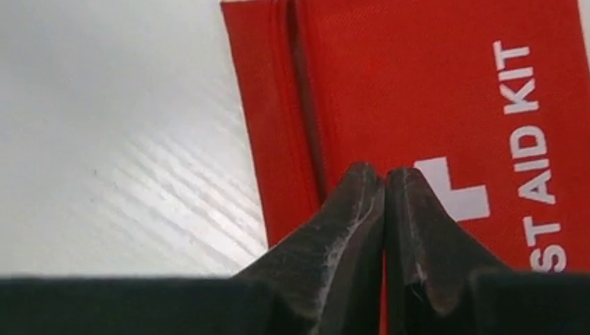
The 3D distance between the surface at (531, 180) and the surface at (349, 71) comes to 7.6 cm.
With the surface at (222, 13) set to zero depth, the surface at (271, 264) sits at -14.7 cm.
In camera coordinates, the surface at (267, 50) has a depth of 22.4 cm.
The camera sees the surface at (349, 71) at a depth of 21.5 cm.
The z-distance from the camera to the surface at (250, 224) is 24.7 cm.
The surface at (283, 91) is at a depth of 22.2 cm.
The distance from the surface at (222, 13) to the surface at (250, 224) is 8.4 cm.
